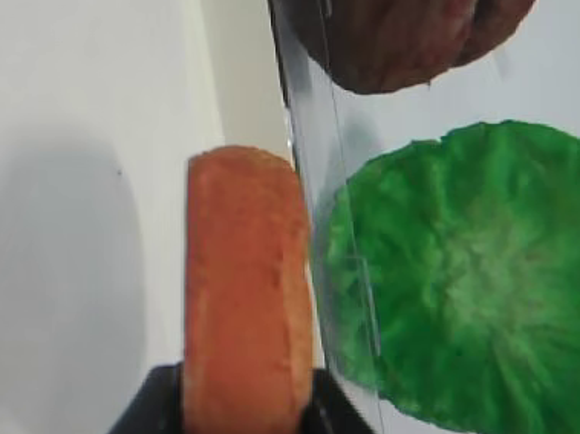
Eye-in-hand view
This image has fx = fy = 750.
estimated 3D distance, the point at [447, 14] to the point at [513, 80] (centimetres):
21.8
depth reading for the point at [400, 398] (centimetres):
30.5
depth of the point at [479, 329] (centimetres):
28.1
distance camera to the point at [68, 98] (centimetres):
21.1
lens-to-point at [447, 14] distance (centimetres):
22.1
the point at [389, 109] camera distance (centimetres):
33.9
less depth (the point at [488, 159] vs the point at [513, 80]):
point at [488, 159]
